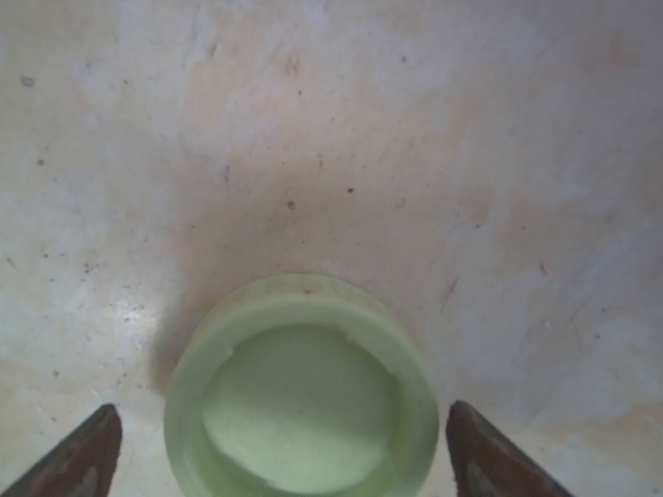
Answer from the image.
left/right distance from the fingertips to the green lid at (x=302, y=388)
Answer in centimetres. 0.4 right
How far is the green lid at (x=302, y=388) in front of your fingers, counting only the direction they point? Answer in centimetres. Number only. 0.7
